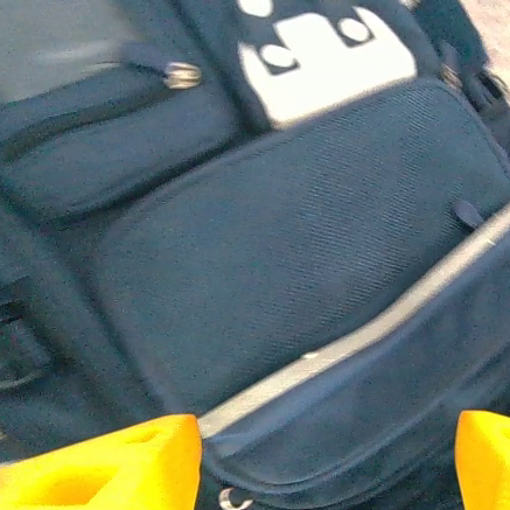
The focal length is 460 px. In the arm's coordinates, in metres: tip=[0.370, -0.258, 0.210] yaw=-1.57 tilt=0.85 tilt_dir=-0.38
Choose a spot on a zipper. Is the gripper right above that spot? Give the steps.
Zipper: at (177, 76)
Going straight down, the gripper lands at: (220, 428)
Offset right in the picture ≈ -0.035 m
Offset up in the picture ≈ 0.181 m
Picture right, in the arm's axes = (cos(yaw), sin(yaw)) = (cos(-1.57), sin(-1.57)) = (0.001, -1.000)
Picture up, in the arm's axes = (-sin(yaw), cos(yaw)) = (1.000, 0.001)
Move = offset right · picture right + offset up · picture up = -0.035 · (0.001, -1.000) + 0.181 · (1.000, 0.001) = (0.181, 0.035) m
New position = tip + move = (0.370, -0.258) + (0.181, 0.035) = (0.551, -0.223) m
Length of the move = √(0.181² + 0.035²) = 0.184 m
Lined up (within 0.02 m)? 0.184 ≥ 0.02, so no
